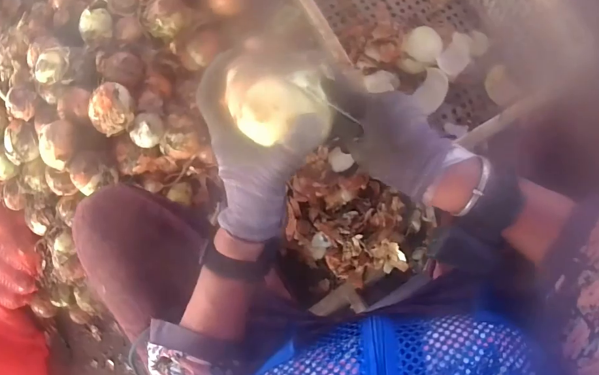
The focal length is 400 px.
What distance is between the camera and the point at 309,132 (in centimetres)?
30.7

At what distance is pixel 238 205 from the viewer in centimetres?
33.5

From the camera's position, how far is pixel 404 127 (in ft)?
1.044

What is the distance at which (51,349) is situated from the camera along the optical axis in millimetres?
812

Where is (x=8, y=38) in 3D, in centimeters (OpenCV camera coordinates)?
(-62.9, -29.2, 65.6)

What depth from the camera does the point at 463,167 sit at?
1.047 feet

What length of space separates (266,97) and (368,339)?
0.209 m

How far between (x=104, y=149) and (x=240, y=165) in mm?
470

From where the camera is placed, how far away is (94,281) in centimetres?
39.9

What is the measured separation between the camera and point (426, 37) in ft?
2.264

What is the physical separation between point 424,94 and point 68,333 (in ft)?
3.110

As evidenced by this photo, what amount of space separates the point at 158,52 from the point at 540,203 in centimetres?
69.6

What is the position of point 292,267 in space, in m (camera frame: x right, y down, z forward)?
(-0.012, 0.155, 0.761)

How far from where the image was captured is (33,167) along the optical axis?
0.704 m

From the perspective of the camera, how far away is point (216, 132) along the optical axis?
32.6cm

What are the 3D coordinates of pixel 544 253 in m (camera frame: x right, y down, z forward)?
(0.213, 0.068, 0.302)
